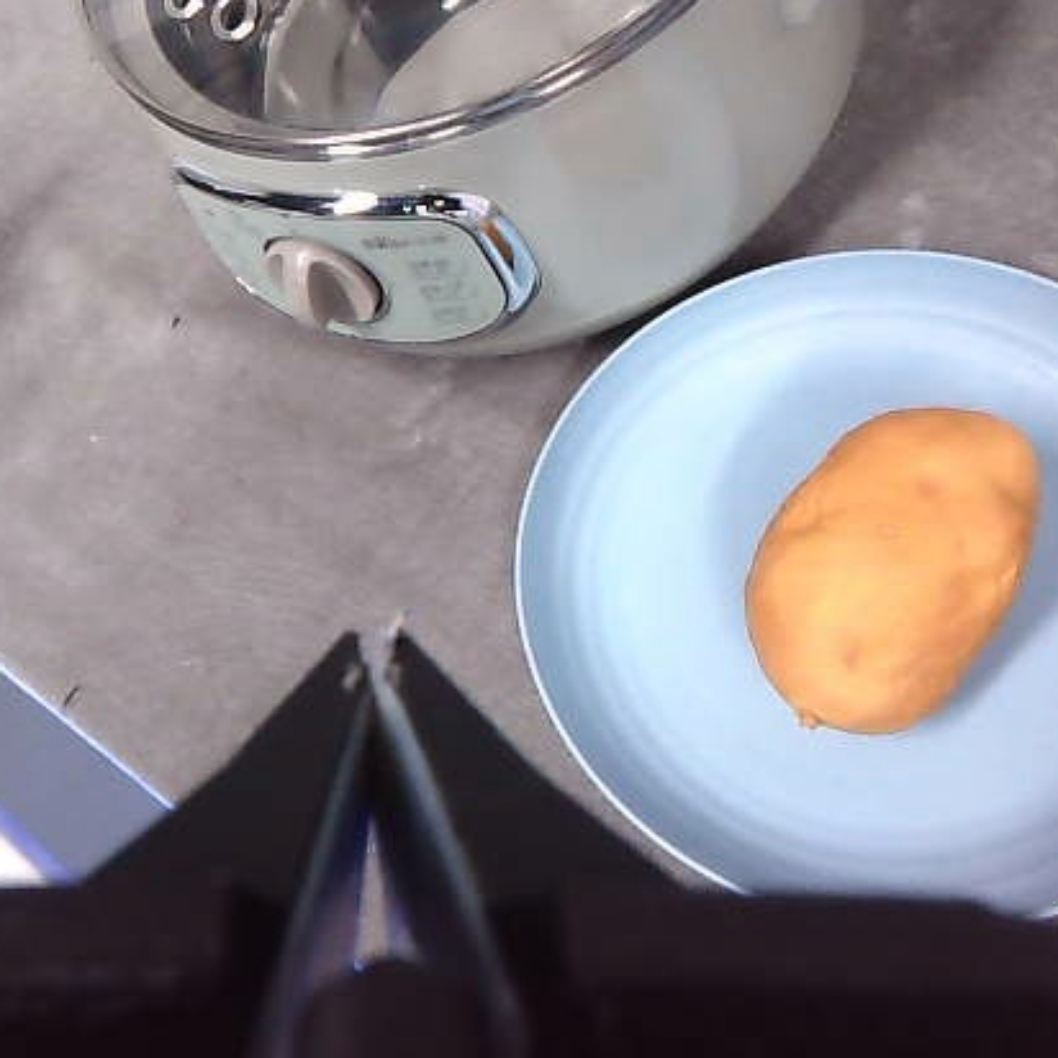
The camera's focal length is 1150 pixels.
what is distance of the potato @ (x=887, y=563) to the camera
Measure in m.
0.292 m.
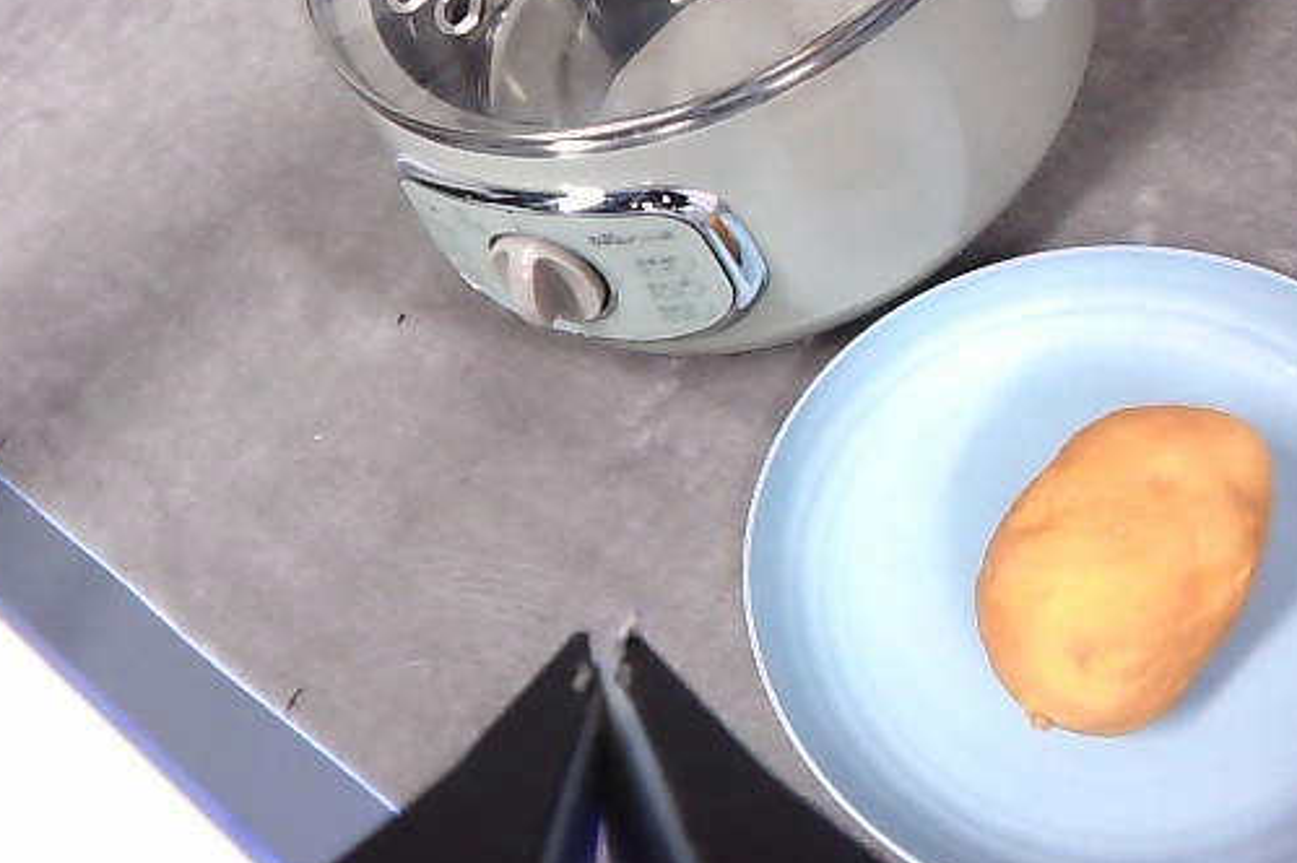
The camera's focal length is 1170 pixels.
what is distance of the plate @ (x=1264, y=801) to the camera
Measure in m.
0.309 m.
